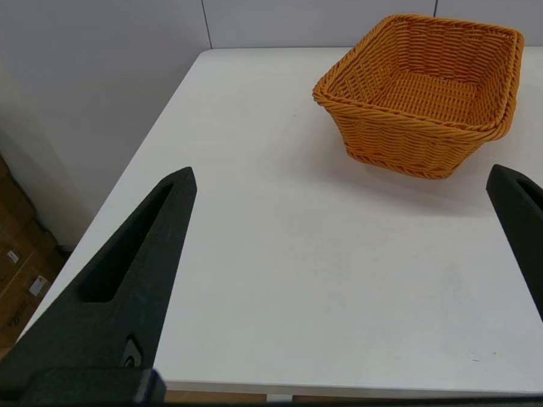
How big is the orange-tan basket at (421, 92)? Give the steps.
Real size ≈ 20.0 cm
Edges: (319, 80), (514, 110)
Size in the image = √((514 − 319)² + (110 − 80)²) = 197 px
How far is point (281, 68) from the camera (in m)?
0.620
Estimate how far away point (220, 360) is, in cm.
29.0
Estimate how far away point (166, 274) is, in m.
0.094
